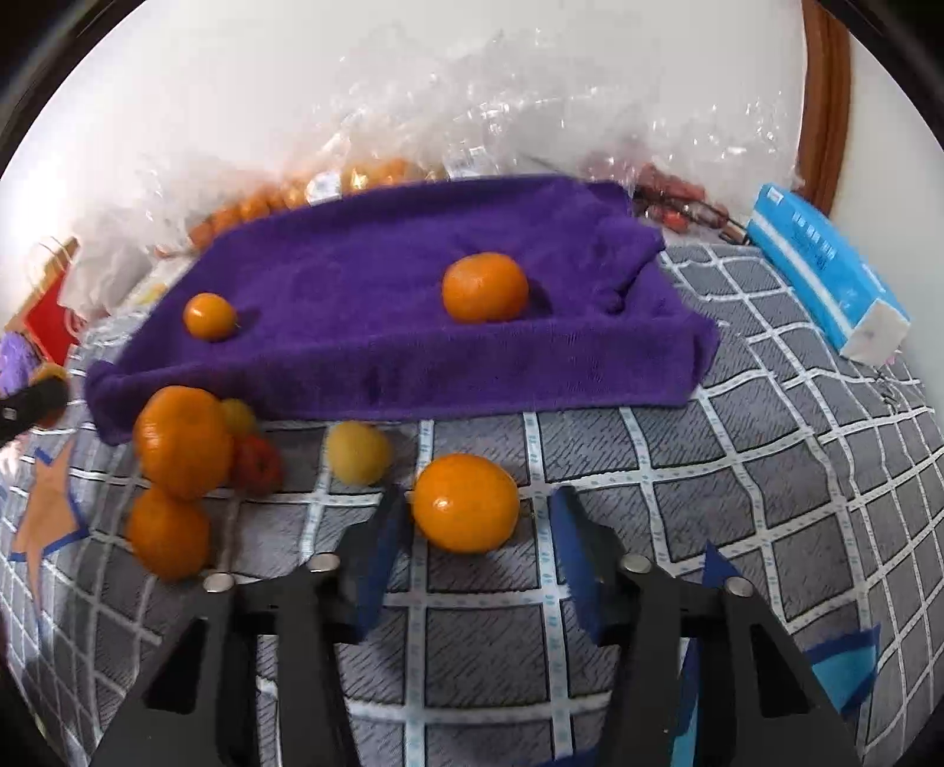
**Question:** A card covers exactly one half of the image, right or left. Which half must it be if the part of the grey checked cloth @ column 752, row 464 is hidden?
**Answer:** Right

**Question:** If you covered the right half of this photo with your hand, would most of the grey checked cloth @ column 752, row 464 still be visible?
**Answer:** No

